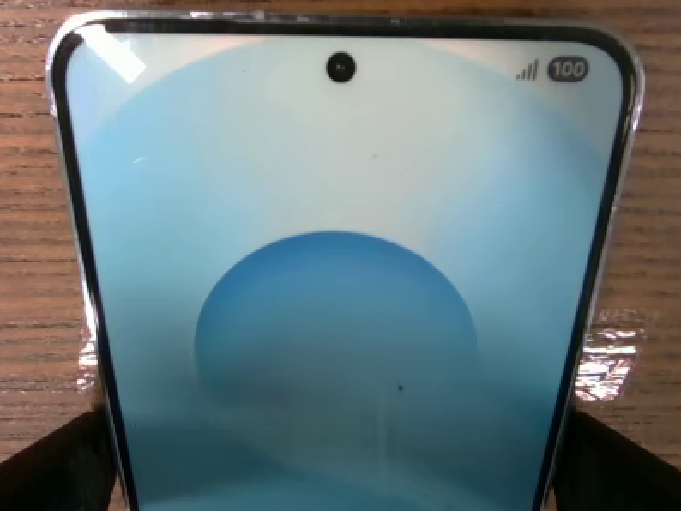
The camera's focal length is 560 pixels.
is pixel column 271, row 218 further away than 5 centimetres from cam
yes
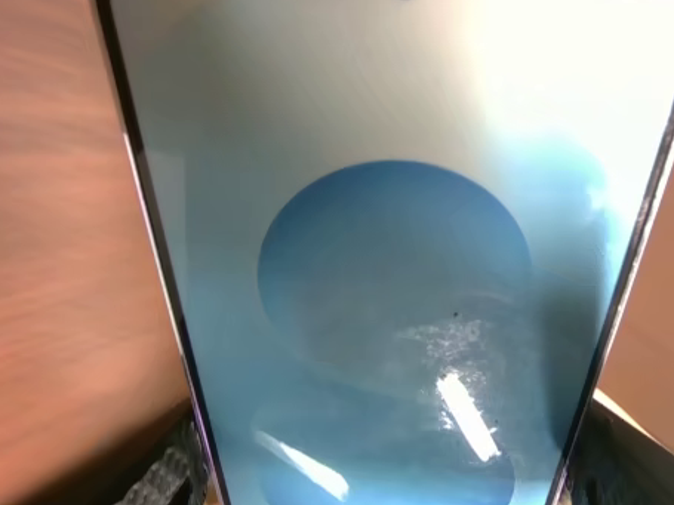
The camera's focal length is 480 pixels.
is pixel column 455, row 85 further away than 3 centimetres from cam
yes
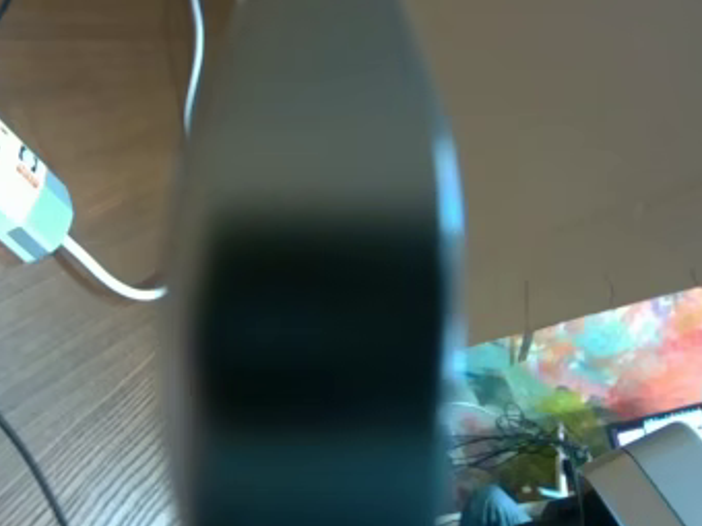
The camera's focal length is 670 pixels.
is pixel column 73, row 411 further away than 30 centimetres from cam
yes
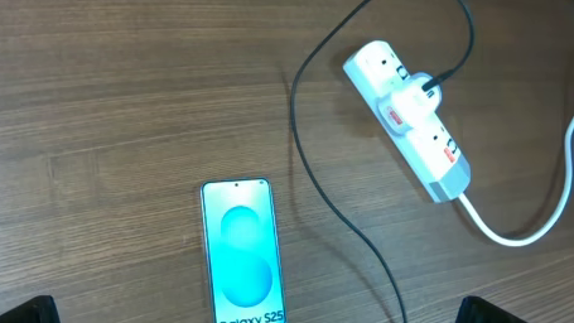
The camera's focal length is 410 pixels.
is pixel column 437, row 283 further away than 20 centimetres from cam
yes
